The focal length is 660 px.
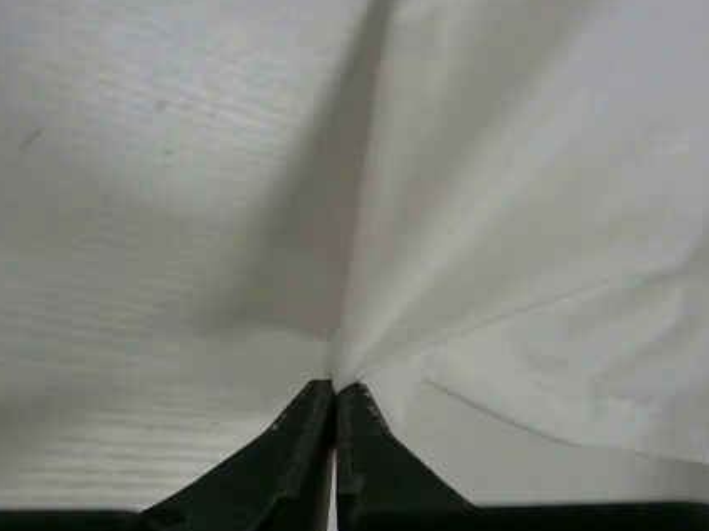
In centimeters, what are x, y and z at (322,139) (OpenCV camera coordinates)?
(-0.9, -3.4, 18.1)

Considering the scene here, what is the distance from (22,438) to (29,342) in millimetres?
23

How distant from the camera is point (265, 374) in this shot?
0.181 metres

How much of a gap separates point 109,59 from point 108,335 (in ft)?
0.206

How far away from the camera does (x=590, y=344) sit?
0.265 metres

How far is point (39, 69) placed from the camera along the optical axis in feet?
0.459

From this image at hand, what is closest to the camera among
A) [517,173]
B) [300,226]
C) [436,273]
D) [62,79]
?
[62,79]

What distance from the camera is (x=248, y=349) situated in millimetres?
177

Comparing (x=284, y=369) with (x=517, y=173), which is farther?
(x=517, y=173)

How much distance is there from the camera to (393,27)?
0.187 metres

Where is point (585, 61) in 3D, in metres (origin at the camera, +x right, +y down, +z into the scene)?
(0.082, -0.072, 0.236)

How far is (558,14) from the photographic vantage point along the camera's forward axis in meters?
0.225

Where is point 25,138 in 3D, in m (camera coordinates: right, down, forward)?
(-0.069, -0.027, 0.140)

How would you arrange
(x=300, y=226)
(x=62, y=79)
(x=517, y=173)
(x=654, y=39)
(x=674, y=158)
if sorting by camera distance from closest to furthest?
(x=62, y=79) → (x=300, y=226) → (x=517, y=173) → (x=654, y=39) → (x=674, y=158)

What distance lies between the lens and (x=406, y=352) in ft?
0.663

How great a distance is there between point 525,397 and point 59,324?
169mm

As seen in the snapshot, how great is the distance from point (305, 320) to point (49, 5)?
9.7 centimetres

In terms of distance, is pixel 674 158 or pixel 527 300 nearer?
pixel 527 300

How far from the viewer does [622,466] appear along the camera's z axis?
0.979 feet

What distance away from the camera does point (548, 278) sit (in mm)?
243

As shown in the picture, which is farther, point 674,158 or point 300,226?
point 674,158

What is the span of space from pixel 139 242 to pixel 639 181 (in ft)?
0.662
